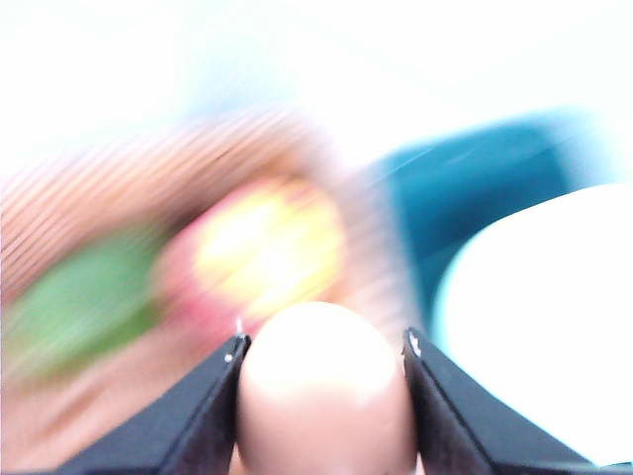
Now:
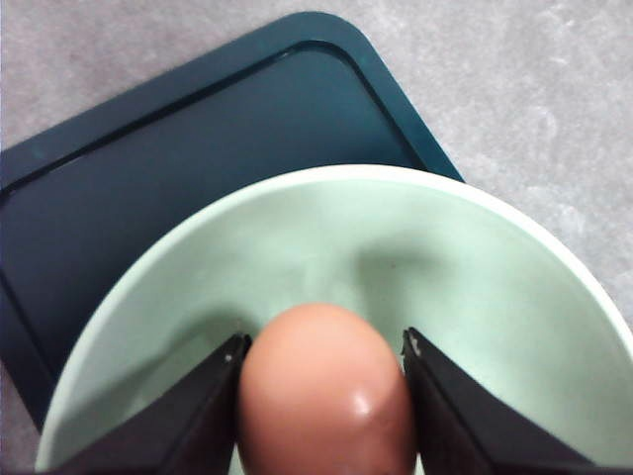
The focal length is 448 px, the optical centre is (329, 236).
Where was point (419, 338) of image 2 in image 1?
on the gripper
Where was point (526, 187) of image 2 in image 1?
out of view
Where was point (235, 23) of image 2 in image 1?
[506, 116]
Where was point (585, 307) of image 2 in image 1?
out of view
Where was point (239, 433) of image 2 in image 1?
on the gripper
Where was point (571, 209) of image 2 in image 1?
out of view
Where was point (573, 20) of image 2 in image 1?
out of view
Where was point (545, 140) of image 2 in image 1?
out of view
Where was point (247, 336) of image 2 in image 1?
on the gripper
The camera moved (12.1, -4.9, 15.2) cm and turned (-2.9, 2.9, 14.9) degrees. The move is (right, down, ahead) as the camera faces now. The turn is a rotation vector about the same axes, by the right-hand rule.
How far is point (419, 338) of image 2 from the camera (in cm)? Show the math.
In image 1: it moves with the camera, so can't triangulate
Depth ≈ 12.0 cm
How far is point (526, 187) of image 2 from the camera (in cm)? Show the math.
In image 1: out of view, so can't triangulate
Depth ≈ 17.6 cm
